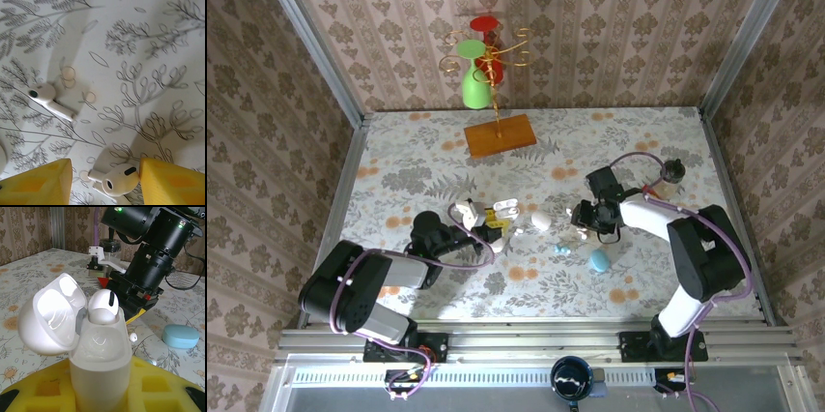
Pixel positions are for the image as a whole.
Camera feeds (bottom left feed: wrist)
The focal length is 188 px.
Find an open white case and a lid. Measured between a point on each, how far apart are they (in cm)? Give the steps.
Open white case: at (99, 351), depth ≈ 6.4 cm
Lid: at (52, 315), depth ≈ 6.9 cm
Difference in the image plane ≈ 2.1 cm
Depth difference = 6.9 - 6.4 = 0.5 cm
Straight-line distance = sqrt(difference in the image plane^2 + depth difference^2) = sqrt(2.1^2 + 0.5^2) = 2.2 cm
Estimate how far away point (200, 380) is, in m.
0.265
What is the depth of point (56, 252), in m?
0.777
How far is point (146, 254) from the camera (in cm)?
27.0
